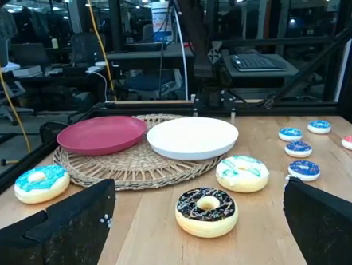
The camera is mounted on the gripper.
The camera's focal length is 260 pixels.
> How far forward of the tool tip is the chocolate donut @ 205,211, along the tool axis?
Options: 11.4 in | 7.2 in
7.2 in
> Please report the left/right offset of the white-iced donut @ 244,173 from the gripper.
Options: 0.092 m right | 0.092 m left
0.092 m right
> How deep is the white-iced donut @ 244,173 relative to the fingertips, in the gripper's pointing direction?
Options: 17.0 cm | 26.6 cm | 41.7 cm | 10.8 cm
26.6 cm
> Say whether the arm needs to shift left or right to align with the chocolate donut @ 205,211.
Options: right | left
right
